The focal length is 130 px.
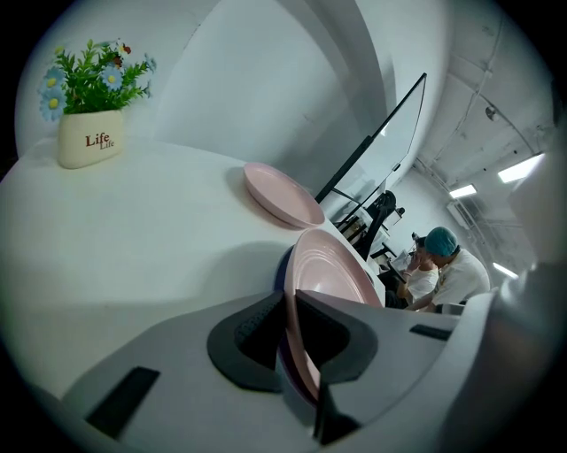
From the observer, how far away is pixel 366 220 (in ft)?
6.576

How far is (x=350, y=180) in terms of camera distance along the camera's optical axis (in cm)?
75.2

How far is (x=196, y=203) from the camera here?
0.176m

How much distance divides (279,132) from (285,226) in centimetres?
55.3

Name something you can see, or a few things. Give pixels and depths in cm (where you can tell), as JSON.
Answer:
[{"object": "plate", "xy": [330, 271], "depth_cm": 16.8}, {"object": "seated person", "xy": [442, 271]}]

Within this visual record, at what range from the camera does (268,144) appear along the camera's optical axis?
60.4 centimetres

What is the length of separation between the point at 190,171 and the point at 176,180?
48 millimetres

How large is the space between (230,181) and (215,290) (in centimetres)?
23.3

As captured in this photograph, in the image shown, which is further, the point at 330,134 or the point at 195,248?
the point at 330,134

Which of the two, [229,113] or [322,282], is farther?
[229,113]

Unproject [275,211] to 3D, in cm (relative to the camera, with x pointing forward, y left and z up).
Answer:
(25.8, 2.0, 3.1)

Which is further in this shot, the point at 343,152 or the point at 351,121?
the point at 343,152

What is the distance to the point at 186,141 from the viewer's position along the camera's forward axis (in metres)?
0.374

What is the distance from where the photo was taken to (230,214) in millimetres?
206

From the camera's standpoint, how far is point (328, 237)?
0.172 m

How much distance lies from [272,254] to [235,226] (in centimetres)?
7.0

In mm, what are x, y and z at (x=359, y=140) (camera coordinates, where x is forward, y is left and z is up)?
(965, -642, 762)

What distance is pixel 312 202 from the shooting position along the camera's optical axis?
1.392 feet
